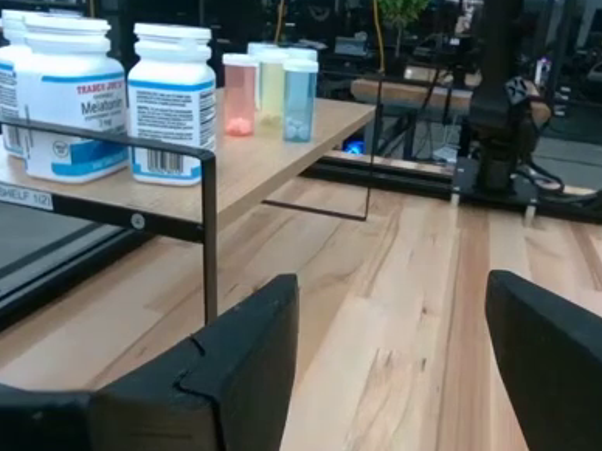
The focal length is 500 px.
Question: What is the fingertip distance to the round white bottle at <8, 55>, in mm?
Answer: Close to 265 mm.

